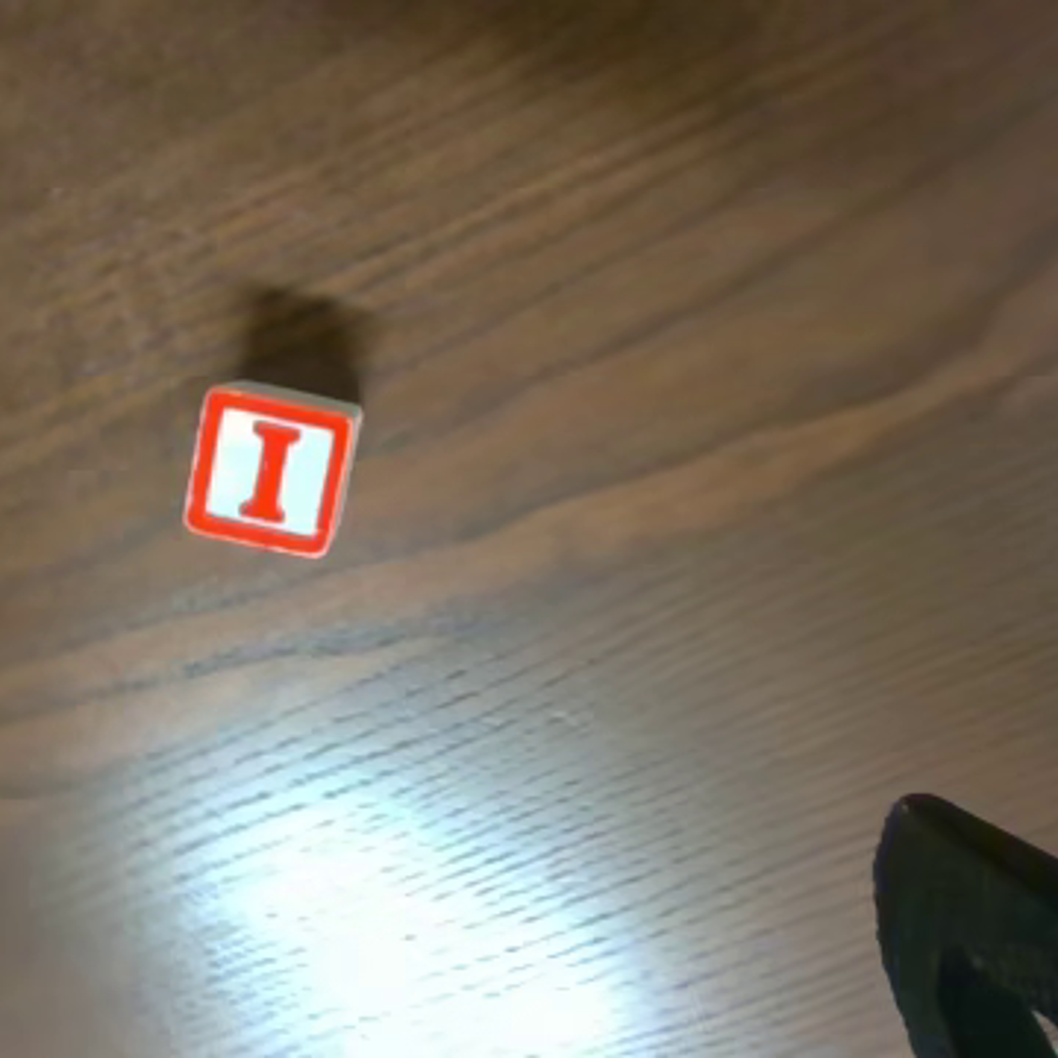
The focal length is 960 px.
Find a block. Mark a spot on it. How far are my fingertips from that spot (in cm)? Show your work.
Where the fingertips would meet: at (394, 874), depth ≈ 9.5 cm
Block: at (271, 468), depth ≈ 19.0 cm
Forward = object depth - fingertip depth = 19.0 - 9.5 = 9.5 cm
Right of the fingertips ≈ -2.5 cm
Down from the fingertips ≈ -4.6 cm
Distance = √(forward² + right² + down²) = √(9.5² + (-2.5)² + (-4.6)²) = 10.8 cm
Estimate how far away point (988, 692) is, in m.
0.226
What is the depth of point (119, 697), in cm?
23.3
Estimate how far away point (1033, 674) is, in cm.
22.4
